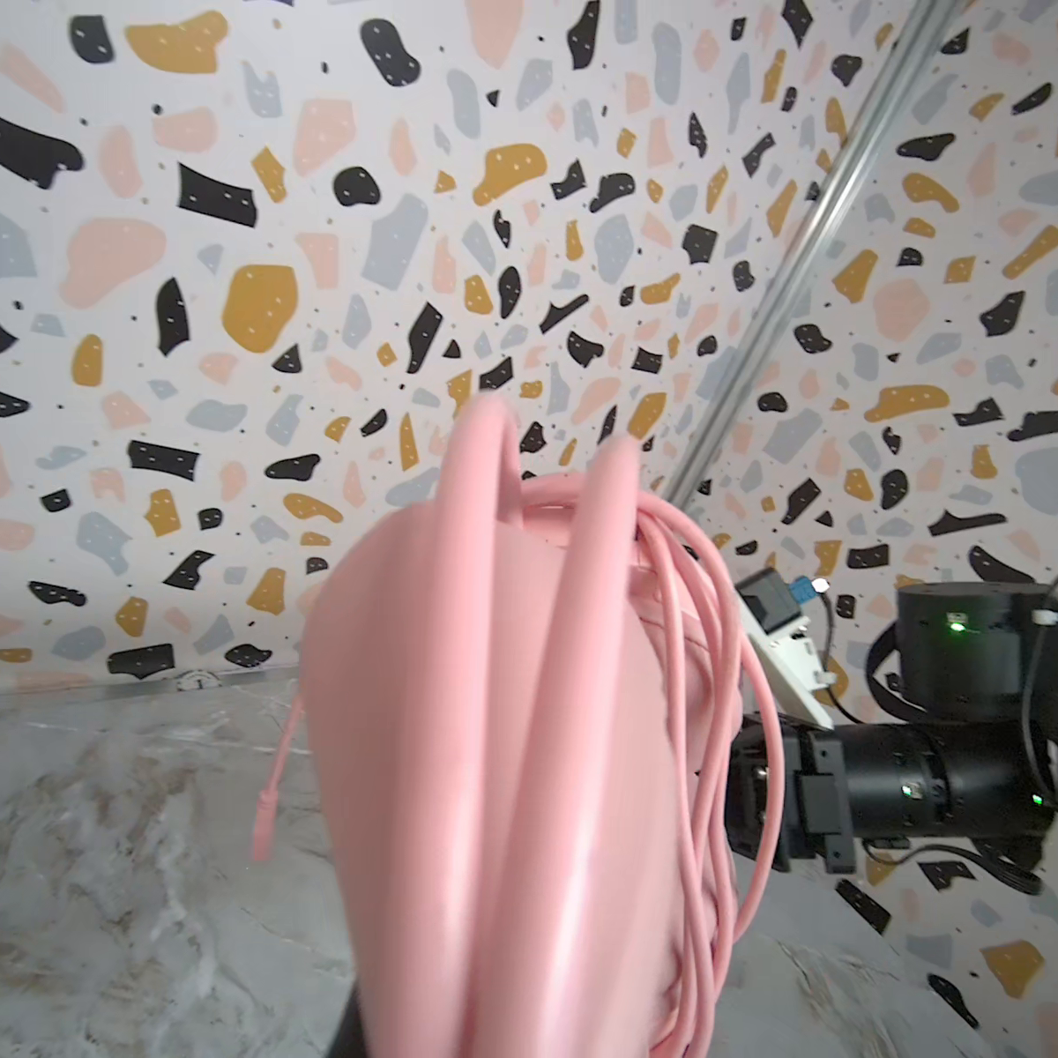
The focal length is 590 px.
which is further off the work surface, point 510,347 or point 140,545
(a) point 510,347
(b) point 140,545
(a)
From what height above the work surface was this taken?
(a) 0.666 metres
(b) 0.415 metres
(b)
